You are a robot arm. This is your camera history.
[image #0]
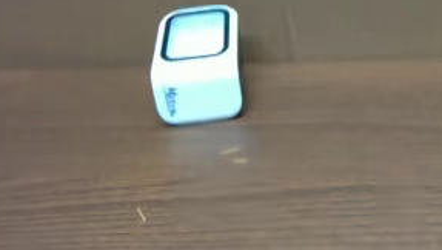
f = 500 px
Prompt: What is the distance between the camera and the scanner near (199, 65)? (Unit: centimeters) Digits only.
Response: 52.6

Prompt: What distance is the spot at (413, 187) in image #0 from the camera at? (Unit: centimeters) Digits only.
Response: 37.9

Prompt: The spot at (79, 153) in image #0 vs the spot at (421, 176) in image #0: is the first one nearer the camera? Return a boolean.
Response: False

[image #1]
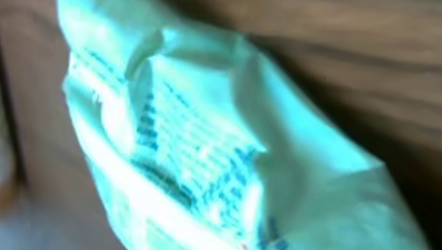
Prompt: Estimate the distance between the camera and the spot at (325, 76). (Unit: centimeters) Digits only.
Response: 9.6

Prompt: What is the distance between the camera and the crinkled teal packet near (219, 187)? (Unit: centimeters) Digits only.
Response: 9.6

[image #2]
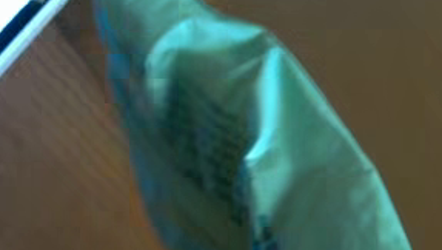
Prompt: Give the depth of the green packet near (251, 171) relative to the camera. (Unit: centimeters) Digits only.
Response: 7.9

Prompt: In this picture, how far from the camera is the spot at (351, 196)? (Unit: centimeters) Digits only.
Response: 7.2

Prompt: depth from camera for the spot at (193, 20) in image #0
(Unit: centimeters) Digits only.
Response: 58.0

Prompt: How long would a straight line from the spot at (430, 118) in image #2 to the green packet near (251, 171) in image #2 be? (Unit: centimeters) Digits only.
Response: 26.2

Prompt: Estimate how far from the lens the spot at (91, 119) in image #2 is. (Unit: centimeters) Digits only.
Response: 37.1

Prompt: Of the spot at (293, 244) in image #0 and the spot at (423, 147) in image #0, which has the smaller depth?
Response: spot at (293, 244) in image #0

